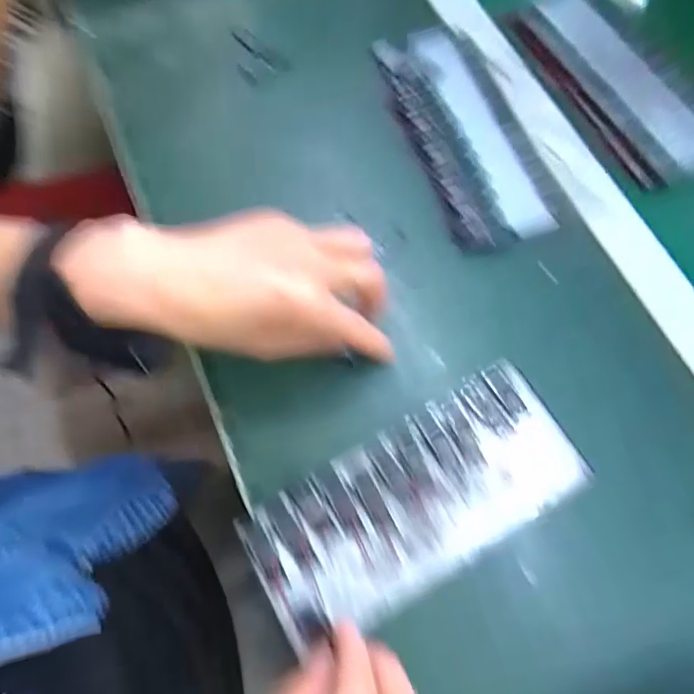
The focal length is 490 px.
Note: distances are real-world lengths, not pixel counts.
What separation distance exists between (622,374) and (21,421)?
1.074m

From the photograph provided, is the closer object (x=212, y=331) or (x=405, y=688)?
(x=405, y=688)

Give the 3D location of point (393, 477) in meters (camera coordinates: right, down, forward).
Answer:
(0.028, 0.079, 0.299)

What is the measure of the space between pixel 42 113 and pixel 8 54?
2.97 inches

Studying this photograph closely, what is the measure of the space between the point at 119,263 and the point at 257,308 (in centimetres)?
7.2

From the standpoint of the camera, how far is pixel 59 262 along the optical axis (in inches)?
9.76

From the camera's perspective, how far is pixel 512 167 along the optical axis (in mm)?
376

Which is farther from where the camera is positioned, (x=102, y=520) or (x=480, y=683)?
(x=102, y=520)

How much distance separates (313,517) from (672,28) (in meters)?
0.717

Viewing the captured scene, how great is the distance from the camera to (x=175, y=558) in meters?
0.393

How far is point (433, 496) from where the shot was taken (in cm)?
29.7

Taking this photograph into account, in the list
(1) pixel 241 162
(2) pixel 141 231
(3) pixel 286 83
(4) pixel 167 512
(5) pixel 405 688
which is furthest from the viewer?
(1) pixel 241 162

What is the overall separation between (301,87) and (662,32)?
479mm

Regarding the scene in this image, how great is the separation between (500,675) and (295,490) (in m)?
0.153

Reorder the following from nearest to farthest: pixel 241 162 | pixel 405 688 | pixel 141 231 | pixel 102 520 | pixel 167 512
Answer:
pixel 405 688
pixel 141 231
pixel 102 520
pixel 167 512
pixel 241 162

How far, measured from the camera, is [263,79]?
1.514ft

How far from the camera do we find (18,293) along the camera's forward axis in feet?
0.859

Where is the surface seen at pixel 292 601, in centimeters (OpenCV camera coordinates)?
(-3.0, 14.2, 27.4)

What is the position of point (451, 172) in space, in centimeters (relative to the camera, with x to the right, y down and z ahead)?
(7.9, -13.2, 37.4)

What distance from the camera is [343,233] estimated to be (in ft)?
0.910

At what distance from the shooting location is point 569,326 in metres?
0.351

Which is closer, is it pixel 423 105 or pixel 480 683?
pixel 480 683

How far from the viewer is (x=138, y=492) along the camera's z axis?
400 mm
